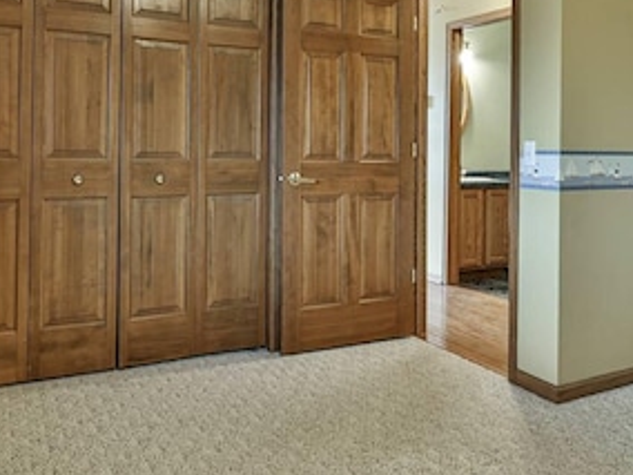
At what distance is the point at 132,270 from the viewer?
3.35 metres

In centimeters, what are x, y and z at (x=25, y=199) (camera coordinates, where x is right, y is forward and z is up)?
(-132, 308, 19)

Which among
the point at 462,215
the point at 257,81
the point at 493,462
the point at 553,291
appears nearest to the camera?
the point at 493,462

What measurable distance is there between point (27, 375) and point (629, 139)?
3035mm

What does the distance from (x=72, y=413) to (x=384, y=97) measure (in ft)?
7.35

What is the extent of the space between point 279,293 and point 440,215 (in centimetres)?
233

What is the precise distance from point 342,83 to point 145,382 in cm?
183

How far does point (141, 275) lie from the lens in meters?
3.38

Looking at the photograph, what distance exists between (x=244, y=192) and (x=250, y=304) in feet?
2.00

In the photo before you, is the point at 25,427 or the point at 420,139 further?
the point at 420,139

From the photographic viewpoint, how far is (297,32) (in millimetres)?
3459

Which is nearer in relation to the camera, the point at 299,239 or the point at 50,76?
the point at 50,76

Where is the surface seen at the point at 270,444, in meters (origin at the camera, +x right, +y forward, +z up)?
(-0.16, 2.56, -0.75)

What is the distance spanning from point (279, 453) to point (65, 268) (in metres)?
1.42

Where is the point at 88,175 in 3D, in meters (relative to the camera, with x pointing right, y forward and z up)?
(-1.08, 3.19, 0.31)

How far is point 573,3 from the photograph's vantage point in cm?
279

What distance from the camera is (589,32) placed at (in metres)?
2.86

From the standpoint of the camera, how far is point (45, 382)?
10.5ft

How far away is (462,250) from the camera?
5594mm

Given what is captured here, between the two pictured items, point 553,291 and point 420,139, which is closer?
point 553,291

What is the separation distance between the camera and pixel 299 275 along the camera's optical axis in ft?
11.9

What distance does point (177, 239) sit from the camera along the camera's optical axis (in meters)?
3.44

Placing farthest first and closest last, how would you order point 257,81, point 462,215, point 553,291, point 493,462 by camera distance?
point 462,215 > point 257,81 > point 553,291 > point 493,462
